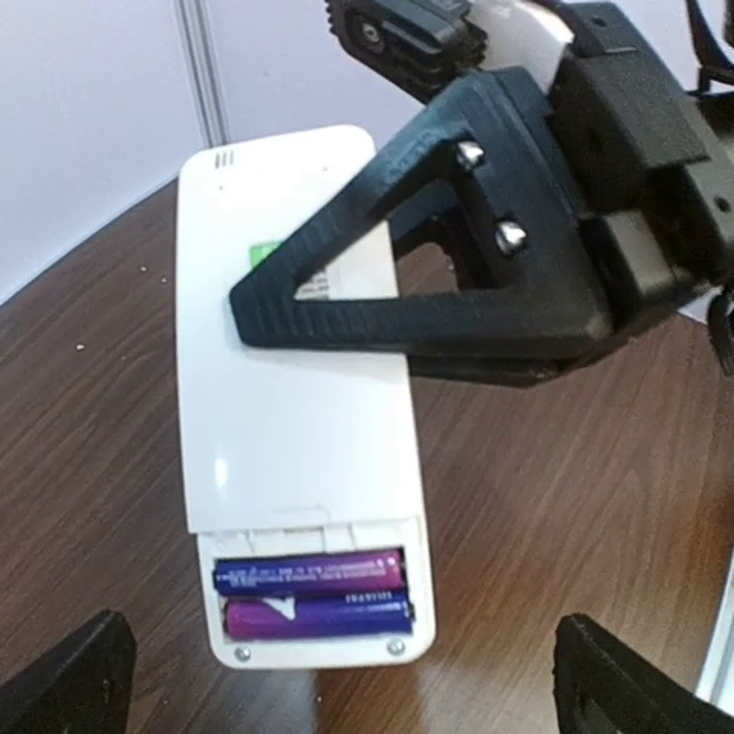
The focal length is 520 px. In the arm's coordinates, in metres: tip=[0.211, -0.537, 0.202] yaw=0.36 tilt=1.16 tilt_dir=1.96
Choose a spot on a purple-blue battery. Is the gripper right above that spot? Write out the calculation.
Purple-blue battery: pixel (373, 612)
Going straight down, the gripper lands at: (345, 662)
Error right in the image ≈ 0.007 m
Error up in the image ≈ 0.010 m
Image right, in the arm's axes = (cos(yaw), sin(yaw)) = (cos(0.36), sin(0.36)) = (0.936, 0.352)
Image up, in the arm's axes = (-sin(yaw), cos(yaw)) = (-0.352, 0.936)
Move = error right * image right + error up * image up = 0.007 * (0.936, 0.352) + 0.010 * (-0.352, 0.936) = (0.003, 0.012) m
New position = tip + move = (0.211, -0.537) + (0.003, 0.012) = (0.214, -0.525) m
Distance to move = sqrt(0.003^2 + 0.012^2) = 0.012 m
Lined up (within 0.02 m)? 0.012 < 0.02, so yes
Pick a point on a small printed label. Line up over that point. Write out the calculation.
Small printed label: pixel (315, 289)
Going straight down, the gripper lands at: (345, 662)
Error right in the image ≈ -0.004 m
Error up in the image ≈ 0.070 m
Image right, in the arm's axes = (cos(yaw), sin(yaw)) = (cos(0.36), sin(0.36)) = (0.936, 0.352)
Image up, in the arm's axes = (-sin(yaw), cos(yaw)) = (-0.352, 0.936)
Move = error right * image right + error up * image up = -0.004 * (0.936, 0.352) + 0.070 * (-0.352, 0.936) = (-0.028, 0.064) m
New position = tip + move = (0.211, -0.537) + (-0.028, 0.064) = (0.183, -0.473) m
Distance to move = sqrt((-0.028)^2 + 0.064^2) = 0.070 m
Lined up before moving (within 0.02 m)? 0.070 >= 0.02, so no
